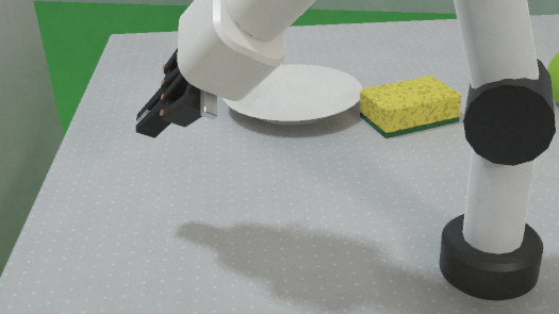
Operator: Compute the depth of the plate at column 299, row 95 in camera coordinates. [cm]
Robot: 83.9cm.
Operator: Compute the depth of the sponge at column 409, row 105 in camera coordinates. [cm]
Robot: 72.9cm.
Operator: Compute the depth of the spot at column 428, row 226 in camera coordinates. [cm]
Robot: 58.9cm.
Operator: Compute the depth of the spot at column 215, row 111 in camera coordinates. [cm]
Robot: 47.5cm.
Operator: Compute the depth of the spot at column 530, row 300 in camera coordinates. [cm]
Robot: 49.8cm.
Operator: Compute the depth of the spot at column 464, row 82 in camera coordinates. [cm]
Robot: 86.6cm.
